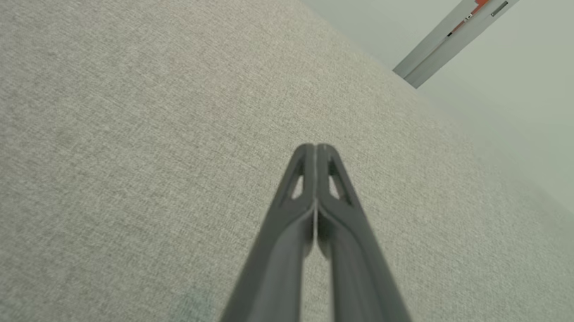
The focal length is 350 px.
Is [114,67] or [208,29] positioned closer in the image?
[114,67]

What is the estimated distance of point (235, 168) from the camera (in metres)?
0.203

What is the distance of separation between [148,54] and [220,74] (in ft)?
0.155

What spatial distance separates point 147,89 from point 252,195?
3.45 inches

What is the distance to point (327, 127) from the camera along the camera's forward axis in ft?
0.878

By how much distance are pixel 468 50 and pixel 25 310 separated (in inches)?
30.55

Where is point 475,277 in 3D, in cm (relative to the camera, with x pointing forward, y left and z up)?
(26.3, -14.8, -9.1)

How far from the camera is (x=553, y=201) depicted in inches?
19.28

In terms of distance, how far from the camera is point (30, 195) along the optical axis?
0.147 metres

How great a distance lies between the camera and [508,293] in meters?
0.275

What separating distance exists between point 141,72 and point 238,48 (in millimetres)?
85

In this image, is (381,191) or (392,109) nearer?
(381,191)

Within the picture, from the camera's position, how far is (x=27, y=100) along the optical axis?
0.543 feet

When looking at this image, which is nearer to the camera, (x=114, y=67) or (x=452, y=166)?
(x=114, y=67)

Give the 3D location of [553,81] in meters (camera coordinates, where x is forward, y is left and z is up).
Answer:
(0.667, -0.560, 0.167)

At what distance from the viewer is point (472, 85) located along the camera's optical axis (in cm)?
71.8

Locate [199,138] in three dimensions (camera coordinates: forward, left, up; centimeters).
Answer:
(20.1, 5.0, 1.3)

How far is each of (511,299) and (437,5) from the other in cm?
56.1

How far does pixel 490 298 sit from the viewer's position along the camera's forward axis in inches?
10.18

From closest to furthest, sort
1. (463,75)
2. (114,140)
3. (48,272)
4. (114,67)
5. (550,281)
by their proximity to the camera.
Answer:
(48,272) < (114,140) < (114,67) < (550,281) < (463,75)

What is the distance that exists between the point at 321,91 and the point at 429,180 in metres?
0.127

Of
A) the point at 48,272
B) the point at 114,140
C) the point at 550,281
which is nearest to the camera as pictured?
the point at 48,272

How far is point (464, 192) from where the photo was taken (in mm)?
326
